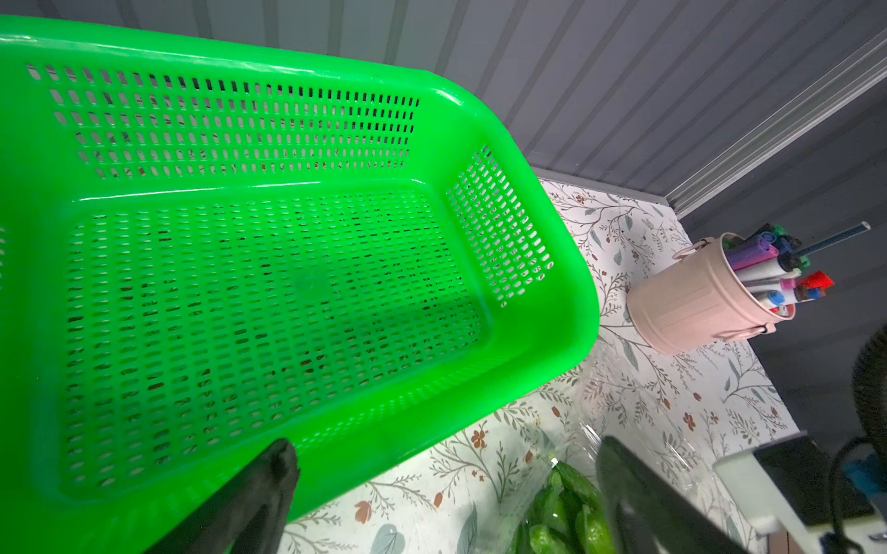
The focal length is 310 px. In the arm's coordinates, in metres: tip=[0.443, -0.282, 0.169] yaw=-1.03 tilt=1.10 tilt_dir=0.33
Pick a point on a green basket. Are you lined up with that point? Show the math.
Green basket: at (571, 287)
Going straight down, the gripper lands at: (392, 466)
Gap right in the picture ≈ 0.128 m
Gap up in the picture ≈ 0.113 m
Picture right, in the arm's axes = (cos(yaw), sin(yaw)) = (cos(-1.03), sin(-1.03)) = (0.515, -0.857)
Picture up, in the arm's axes = (-sin(yaw), cos(yaw)) = (0.857, 0.515)
Move = gap right * picture right + gap up * picture up = 0.128 * (0.515, -0.857) + 0.113 * (0.857, 0.515) = (0.163, -0.052) m
Goal = tip + move = (0.443, -0.282) + (0.163, -0.052) = (0.606, -0.334) m
Distance to move = sqrt(0.163^2 + (-0.052)^2) = 0.171 m
Lined up (within 0.02 m)? 0.171 >= 0.02, so no
